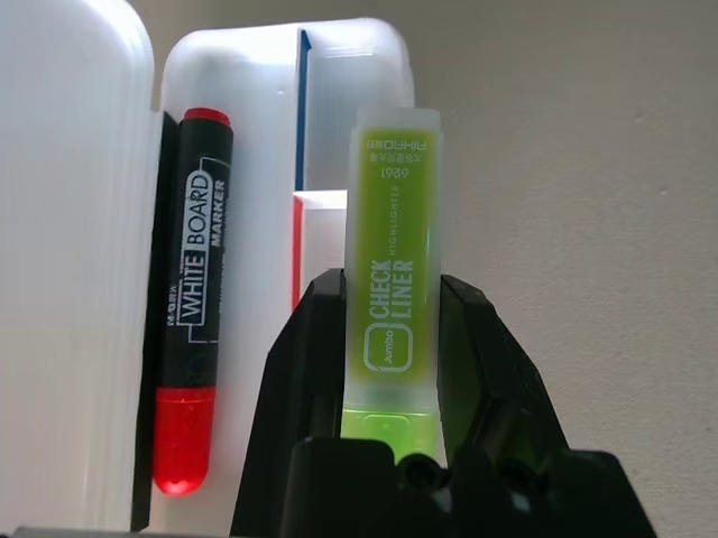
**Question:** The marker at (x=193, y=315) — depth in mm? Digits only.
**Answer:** 140

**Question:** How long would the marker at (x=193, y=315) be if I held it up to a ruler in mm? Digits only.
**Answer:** 126

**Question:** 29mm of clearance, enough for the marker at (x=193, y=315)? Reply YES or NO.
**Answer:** YES

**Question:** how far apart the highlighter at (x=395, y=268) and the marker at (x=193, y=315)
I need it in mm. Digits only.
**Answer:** 71

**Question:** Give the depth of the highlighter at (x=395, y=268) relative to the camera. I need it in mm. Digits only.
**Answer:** 106

